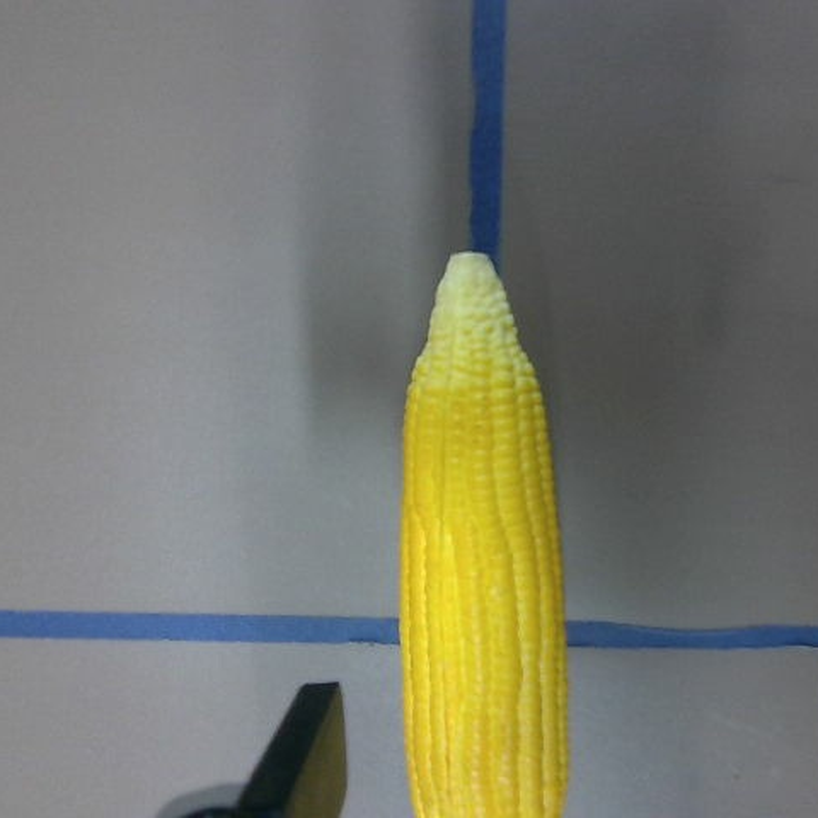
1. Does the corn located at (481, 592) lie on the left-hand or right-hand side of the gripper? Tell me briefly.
Should be left.
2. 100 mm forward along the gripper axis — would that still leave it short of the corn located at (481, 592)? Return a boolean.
False
